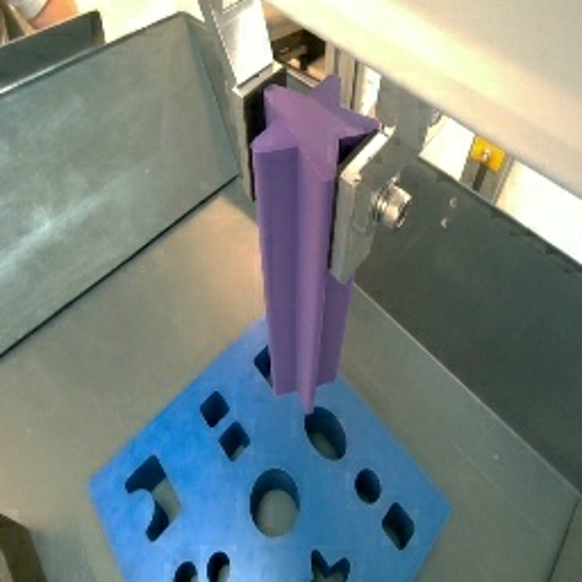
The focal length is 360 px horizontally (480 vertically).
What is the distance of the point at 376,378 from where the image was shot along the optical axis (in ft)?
1.395

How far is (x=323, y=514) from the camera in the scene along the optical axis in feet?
1.005

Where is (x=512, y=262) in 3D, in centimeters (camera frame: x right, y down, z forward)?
(21.2, -2.0, 32.7)

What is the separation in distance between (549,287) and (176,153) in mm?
496

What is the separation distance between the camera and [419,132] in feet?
0.323

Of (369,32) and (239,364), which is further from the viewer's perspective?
(239,364)

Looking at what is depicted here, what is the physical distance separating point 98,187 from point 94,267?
0.277ft

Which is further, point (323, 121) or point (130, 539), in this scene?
point (130, 539)

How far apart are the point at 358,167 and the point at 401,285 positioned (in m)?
0.353

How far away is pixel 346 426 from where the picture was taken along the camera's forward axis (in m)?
0.344

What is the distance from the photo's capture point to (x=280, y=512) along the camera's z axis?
35.1 centimetres

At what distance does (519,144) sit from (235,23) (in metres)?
0.091

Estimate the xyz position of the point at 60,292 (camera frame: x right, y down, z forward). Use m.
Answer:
(-0.300, 0.001, 0.471)

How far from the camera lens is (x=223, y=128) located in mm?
593

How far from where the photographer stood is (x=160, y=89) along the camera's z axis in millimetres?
537

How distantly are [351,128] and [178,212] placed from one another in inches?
18.94

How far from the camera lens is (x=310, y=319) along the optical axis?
157 mm

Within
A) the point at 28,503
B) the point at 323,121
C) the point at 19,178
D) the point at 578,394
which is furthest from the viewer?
the point at 19,178

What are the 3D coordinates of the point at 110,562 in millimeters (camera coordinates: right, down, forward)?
(-166, 194, 334)

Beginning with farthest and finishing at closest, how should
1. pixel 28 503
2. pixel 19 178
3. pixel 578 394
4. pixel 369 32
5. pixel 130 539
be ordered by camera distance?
1. pixel 19 178
2. pixel 28 503
3. pixel 578 394
4. pixel 130 539
5. pixel 369 32

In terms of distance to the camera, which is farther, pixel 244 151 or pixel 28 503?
pixel 28 503

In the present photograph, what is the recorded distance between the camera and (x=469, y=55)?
67 millimetres

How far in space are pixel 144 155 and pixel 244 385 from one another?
0.324 meters
